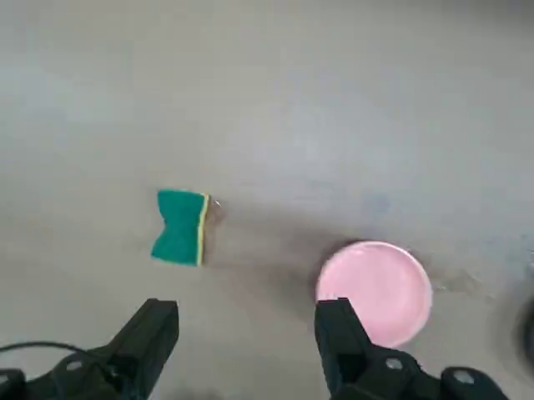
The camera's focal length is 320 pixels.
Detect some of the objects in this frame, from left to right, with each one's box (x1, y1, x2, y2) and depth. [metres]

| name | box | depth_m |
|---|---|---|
| green sponge | [152, 190, 209, 266] | 0.455 |
| pink plate | [315, 242, 432, 348] | 0.434 |

